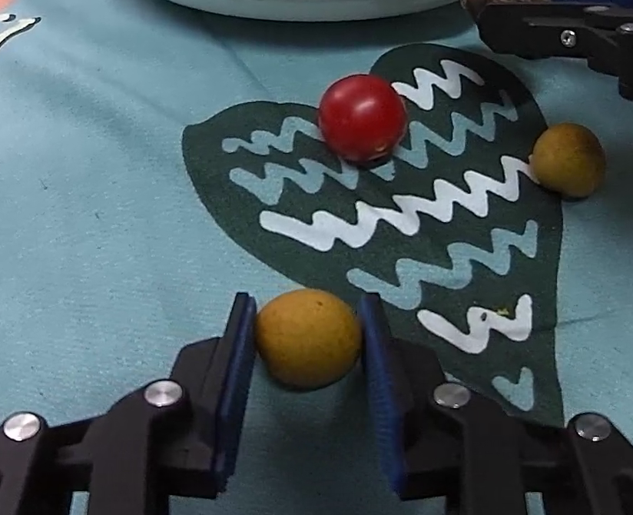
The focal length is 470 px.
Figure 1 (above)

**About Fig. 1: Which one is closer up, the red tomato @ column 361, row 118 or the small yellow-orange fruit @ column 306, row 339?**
the small yellow-orange fruit

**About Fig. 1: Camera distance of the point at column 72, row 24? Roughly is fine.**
about 8 in

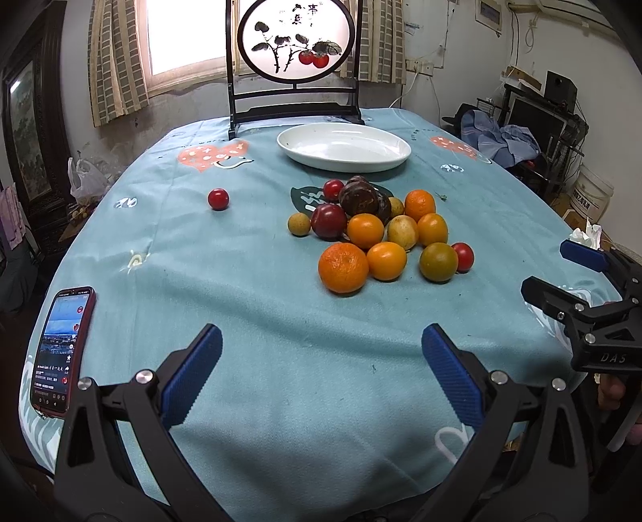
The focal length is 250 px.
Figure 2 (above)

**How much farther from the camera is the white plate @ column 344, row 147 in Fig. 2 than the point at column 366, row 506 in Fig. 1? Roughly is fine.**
14 in

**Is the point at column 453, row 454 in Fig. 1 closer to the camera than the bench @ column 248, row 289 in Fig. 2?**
yes

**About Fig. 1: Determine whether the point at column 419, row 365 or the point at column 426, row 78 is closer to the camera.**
the point at column 419, row 365

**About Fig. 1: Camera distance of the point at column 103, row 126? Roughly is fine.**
about 7 in

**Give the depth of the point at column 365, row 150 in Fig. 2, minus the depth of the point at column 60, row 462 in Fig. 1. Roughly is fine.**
16 in

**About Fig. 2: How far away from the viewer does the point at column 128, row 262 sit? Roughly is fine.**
about 9 in

